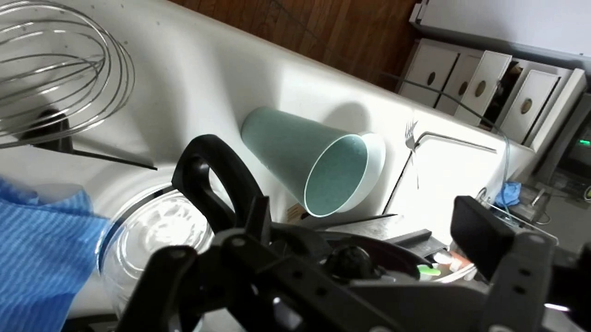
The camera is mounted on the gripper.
The tall pale teal cup near (312, 155), as compared with the blue cloth near (511, 187), is found further to the left in the image.
In terms of distance from the viewer, the blue cloth near (511, 187) is, compared with the tall pale teal cup near (312, 155), farther.
